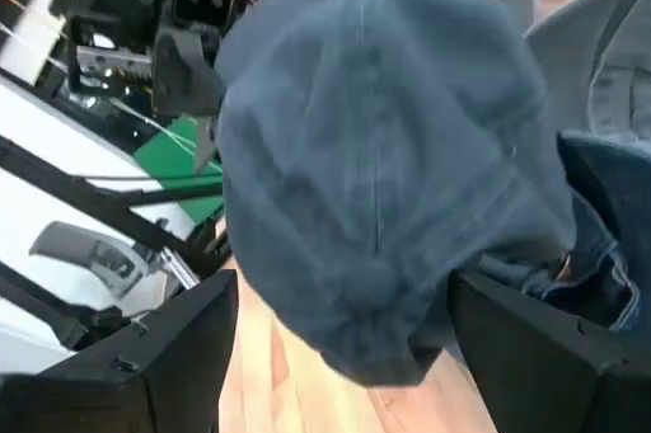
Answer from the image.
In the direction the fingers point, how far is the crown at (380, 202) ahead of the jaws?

I'd say 0.4 inches.

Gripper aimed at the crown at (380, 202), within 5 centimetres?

Yes

